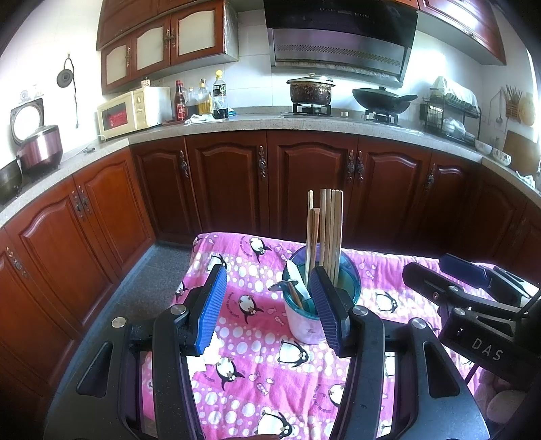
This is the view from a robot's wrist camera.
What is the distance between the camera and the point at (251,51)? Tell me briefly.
That's 41.5 in.
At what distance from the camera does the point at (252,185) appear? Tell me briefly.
38.9 in.
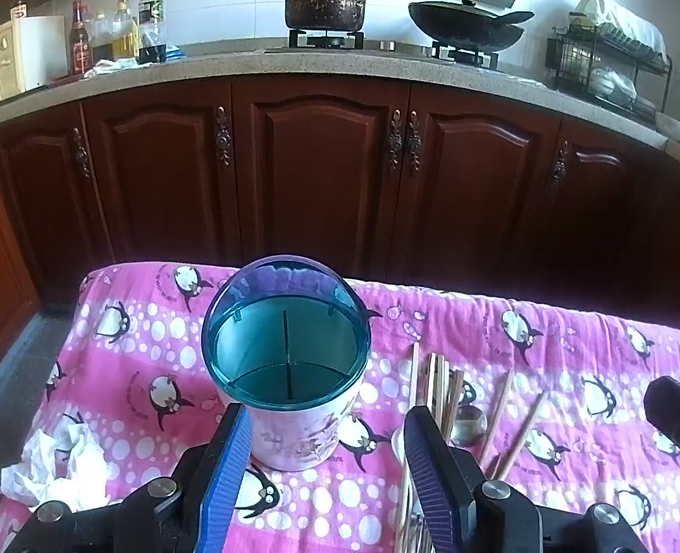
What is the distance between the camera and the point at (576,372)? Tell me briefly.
That's 15.1 in.
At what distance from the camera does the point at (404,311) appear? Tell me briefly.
16.4 in.
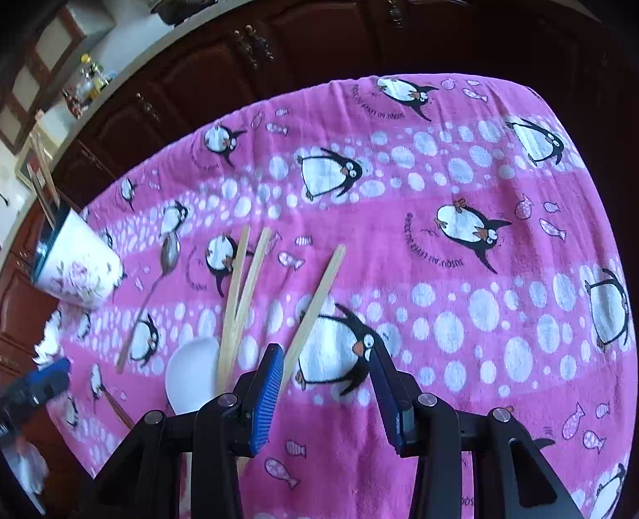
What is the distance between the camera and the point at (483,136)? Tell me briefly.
That's 6.4 in.
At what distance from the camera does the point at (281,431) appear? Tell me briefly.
4.7 in.
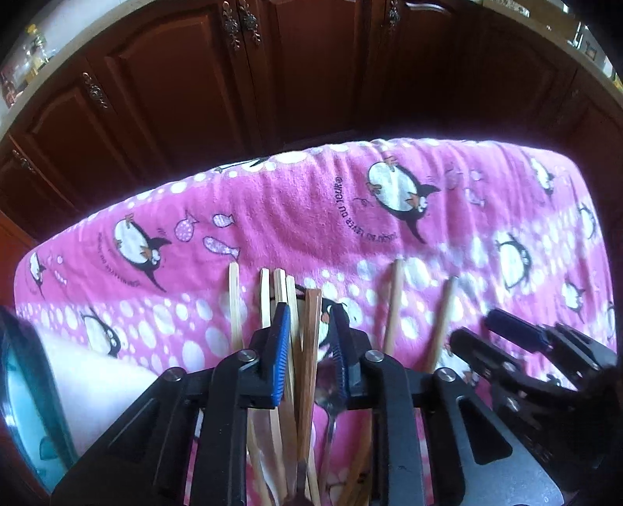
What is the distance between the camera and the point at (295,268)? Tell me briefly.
That's 6.3 in.
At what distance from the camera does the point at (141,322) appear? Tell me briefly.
6.1 in.
